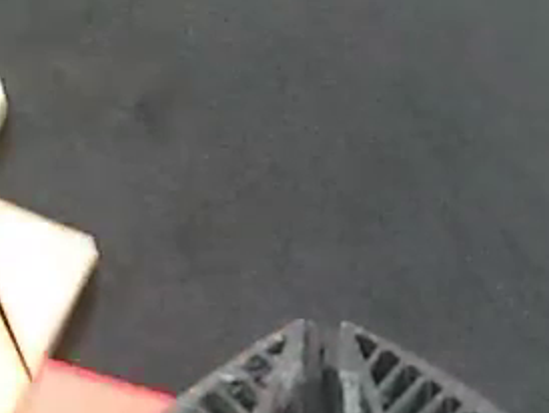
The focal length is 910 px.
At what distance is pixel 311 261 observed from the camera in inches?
9.75

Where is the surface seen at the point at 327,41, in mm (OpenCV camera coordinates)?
(16, -51, 280)

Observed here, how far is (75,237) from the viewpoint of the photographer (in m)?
0.231

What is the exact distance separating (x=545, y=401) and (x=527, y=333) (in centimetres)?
2.0

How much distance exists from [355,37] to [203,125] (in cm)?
6.0

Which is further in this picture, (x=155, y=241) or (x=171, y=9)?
(x=171, y=9)

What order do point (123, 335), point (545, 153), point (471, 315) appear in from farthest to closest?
point (545, 153)
point (471, 315)
point (123, 335)

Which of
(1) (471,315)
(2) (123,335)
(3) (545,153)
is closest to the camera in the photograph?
(2) (123,335)

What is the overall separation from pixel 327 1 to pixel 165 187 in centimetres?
8.5

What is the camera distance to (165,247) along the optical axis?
24.0 cm

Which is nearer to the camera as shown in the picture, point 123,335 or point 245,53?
point 123,335

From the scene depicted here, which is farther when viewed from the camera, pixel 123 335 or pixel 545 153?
pixel 545 153

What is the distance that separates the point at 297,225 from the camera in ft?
0.824

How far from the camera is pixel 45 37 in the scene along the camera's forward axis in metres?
0.258

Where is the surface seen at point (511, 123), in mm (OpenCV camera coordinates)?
(76, -27, 284)

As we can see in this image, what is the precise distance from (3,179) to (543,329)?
0.151m

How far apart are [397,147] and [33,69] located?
10.3 cm

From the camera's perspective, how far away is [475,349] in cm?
24.8

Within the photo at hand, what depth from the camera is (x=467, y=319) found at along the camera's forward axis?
25.1 centimetres

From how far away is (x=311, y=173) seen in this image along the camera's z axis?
0.851ft

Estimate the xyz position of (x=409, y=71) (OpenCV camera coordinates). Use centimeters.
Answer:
(4.2, -4.3, 28.3)

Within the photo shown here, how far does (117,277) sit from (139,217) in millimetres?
18

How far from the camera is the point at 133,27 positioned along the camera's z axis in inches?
10.46
